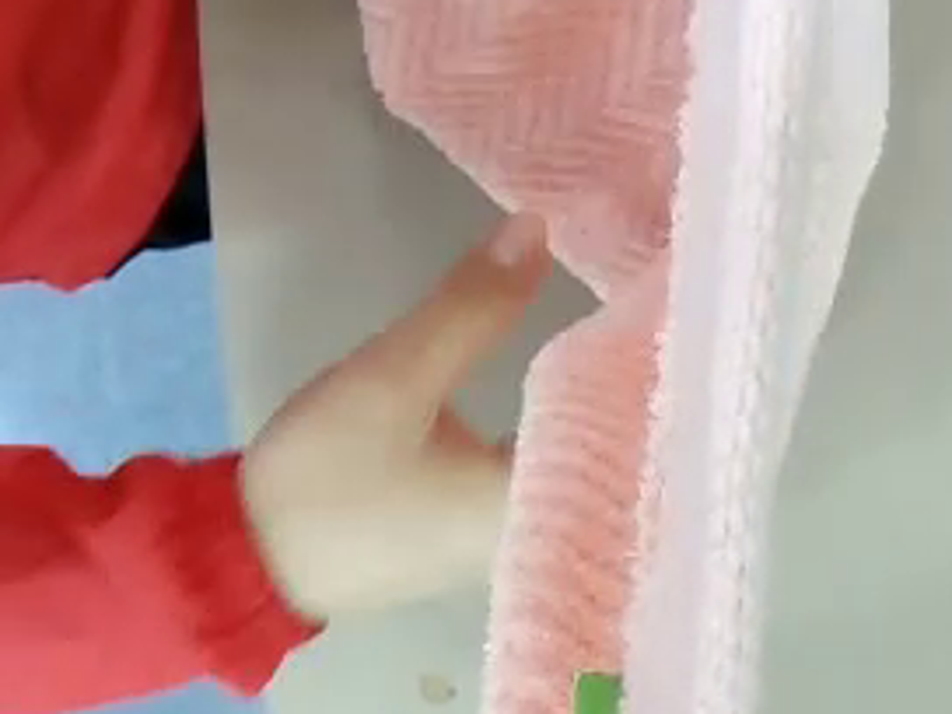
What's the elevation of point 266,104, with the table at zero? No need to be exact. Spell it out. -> zero centimetres
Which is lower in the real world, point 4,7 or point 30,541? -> point 4,7
